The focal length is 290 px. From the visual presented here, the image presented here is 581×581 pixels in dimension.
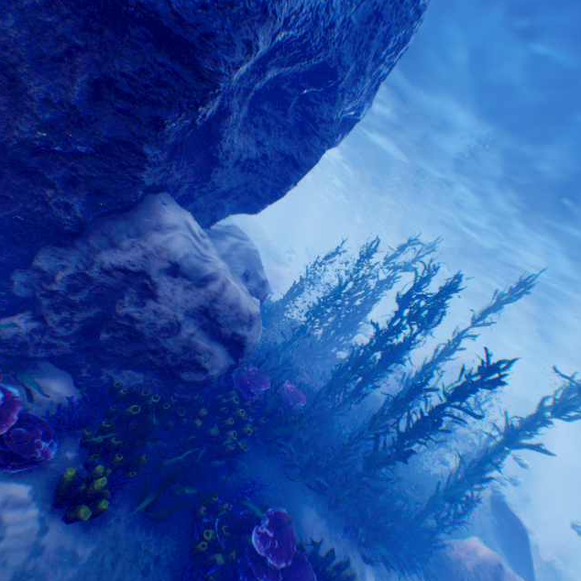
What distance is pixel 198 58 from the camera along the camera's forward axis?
135 inches

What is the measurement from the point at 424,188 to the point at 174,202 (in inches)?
731

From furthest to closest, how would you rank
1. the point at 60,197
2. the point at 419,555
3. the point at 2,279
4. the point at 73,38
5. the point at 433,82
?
1. the point at 433,82
2. the point at 419,555
3. the point at 2,279
4. the point at 60,197
5. the point at 73,38

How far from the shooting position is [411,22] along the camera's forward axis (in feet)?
18.4

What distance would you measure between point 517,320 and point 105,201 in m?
31.3

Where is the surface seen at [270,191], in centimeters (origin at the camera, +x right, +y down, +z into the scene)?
(-52, -262, 782)

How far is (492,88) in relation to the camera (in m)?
10.1

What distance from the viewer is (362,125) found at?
19.0m

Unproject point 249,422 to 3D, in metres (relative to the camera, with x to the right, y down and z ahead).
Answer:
(-0.92, 2.96, 6.59)

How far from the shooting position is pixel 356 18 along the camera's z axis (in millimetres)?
5078

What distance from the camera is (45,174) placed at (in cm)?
391

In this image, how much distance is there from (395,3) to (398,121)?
11.9 m

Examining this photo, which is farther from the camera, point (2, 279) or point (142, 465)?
point (2, 279)

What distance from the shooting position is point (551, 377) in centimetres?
3138

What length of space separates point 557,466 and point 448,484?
45272mm

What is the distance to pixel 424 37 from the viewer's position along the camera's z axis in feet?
34.4

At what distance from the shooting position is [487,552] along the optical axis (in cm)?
930

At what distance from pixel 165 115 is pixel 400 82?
44.6 ft

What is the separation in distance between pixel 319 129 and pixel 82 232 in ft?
17.1

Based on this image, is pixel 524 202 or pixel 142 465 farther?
pixel 524 202

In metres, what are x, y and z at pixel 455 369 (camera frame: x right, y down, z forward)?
(18.74, 8.98, 33.13)

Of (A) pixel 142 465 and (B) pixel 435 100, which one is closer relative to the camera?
(A) pixel 142 465

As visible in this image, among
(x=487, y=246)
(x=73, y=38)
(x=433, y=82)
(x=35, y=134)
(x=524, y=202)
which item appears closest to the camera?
(x=73, y=38)
